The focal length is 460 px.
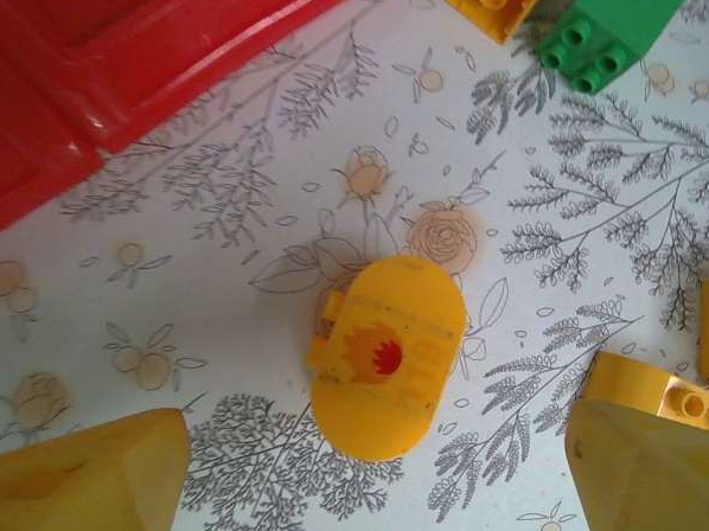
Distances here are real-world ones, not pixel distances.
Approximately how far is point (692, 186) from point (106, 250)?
23.3cm

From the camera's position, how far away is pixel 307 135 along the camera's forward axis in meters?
0.177

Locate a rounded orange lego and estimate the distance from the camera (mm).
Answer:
[388, 356], 140 mm

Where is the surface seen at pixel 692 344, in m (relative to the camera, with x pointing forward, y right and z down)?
(0.180, 0.136, 0.032)

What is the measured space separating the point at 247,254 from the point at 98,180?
0.198 feet

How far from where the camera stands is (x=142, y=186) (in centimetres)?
17.1

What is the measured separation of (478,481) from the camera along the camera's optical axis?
0.554 ft

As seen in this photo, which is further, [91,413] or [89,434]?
[91,413]

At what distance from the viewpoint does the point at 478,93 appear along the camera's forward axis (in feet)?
0.603

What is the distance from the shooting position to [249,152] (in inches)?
6.89

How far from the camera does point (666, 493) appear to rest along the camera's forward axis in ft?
0.205

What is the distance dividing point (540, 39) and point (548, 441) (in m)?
0.162

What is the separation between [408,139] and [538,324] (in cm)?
8.8

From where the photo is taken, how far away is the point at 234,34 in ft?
0.470

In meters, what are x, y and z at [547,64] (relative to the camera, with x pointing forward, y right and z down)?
(0.182, 0.078, -0.081)

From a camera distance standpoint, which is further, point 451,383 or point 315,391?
point 451,383

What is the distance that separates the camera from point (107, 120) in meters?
0.135
